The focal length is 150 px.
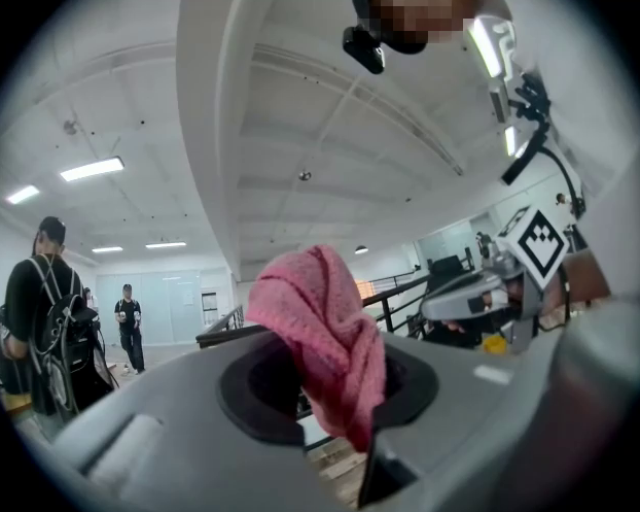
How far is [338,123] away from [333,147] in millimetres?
502

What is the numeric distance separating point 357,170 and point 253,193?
103.30 inches

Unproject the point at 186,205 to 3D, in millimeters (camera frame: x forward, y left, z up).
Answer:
(3196, 3483, 1291)

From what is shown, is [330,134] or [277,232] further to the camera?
[277,232]

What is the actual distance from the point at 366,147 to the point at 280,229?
12.722ft

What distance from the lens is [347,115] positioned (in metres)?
1.96

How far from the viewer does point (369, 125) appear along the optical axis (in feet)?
7.08

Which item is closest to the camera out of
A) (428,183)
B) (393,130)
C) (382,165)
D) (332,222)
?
(393,130)

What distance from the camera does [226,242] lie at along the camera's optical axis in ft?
7.64

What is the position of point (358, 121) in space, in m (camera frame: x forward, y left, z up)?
(2.068, -0.653, 2.288)

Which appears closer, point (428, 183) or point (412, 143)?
point (412, 143)

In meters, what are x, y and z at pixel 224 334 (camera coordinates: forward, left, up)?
(0.819, 0.588, -0.488)

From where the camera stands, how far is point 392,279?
6461mm

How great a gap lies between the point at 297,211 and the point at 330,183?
4.568ft

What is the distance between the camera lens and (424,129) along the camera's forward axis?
189.3 cm

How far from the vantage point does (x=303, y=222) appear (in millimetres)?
5349

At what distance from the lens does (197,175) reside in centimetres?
91.7

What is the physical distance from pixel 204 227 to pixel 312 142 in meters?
4.18

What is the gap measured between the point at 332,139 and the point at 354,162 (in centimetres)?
71.6

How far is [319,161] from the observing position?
3.02 metres

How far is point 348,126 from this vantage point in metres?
2.16

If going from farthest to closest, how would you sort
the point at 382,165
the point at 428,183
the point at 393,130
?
the point at 428,183 > the point at 382,165 > the point at 393,130

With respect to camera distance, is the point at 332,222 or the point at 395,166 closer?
the point at 395,166
